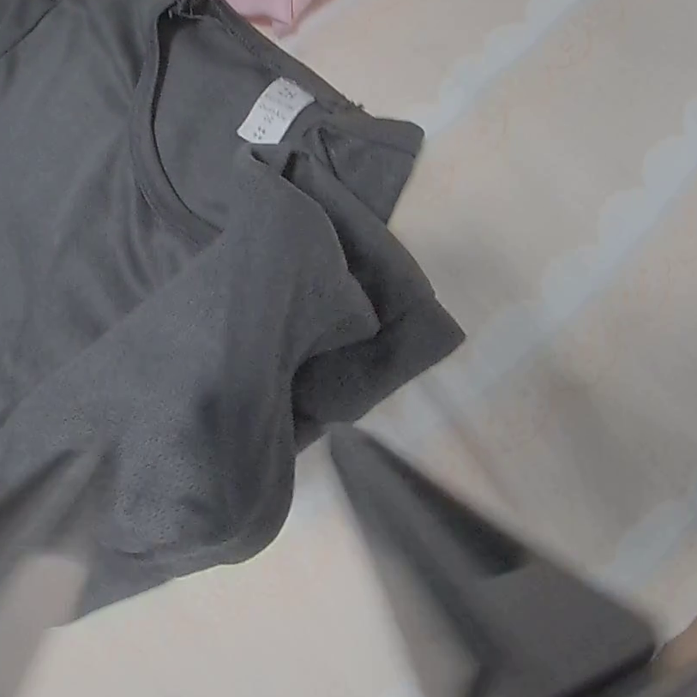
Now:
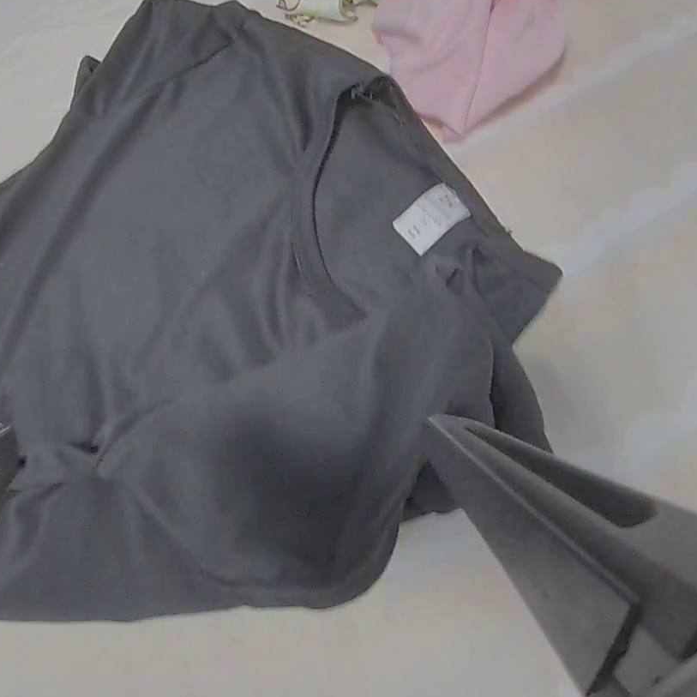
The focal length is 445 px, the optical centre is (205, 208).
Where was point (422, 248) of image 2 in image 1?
[269, 145]
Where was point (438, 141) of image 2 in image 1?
[269, 37]
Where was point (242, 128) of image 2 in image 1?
[74, 81]
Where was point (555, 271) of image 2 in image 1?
[416, 130]
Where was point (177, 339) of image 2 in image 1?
[46, 312]
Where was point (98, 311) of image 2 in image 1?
out of view
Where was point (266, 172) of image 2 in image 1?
[102, 117]
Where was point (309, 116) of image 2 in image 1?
[136, 50]
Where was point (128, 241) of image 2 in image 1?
out of view
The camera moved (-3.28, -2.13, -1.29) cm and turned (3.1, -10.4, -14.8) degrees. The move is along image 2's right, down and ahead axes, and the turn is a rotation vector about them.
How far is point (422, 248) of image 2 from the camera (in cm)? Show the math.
In image 1: (269, 145)
Lens distortion: too large to triangulate
Depth: about 18.1 cm
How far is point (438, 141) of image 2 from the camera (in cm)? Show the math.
In image 1: (269, 37)
Lens distortion: too large to triangulate
Depth: about 21.1 cm
